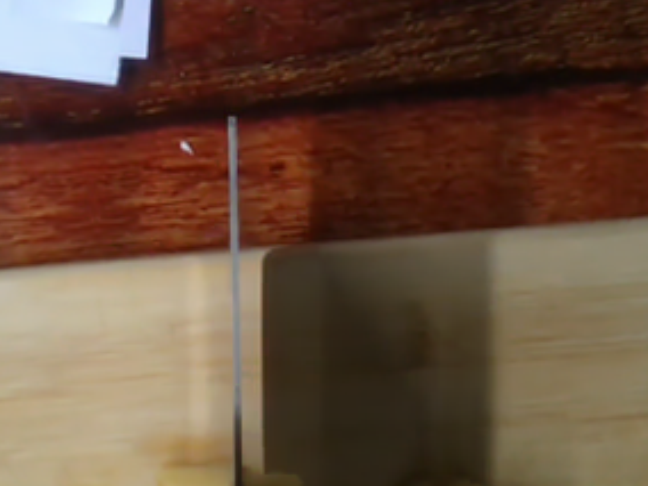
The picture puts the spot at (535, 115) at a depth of 13.0 inches.
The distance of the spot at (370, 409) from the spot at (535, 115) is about 4.2 inches.
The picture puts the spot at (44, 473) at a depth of 12.2 inches.
